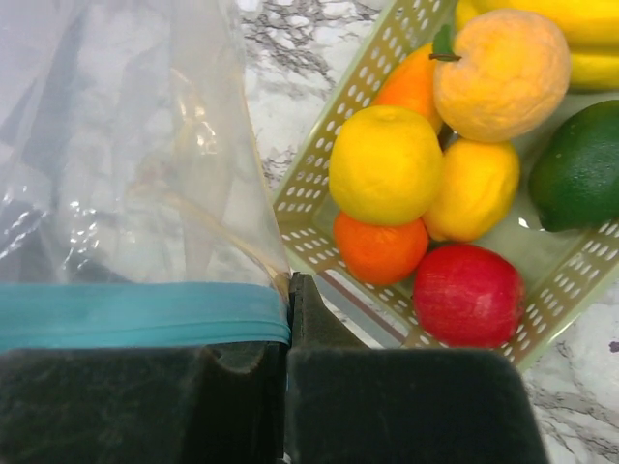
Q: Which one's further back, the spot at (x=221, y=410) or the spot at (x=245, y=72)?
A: spot at (x=245, y=72)
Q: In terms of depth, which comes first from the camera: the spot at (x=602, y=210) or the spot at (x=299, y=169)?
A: spot at (x=602, y=210)
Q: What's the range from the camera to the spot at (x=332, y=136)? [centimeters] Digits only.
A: 29.8
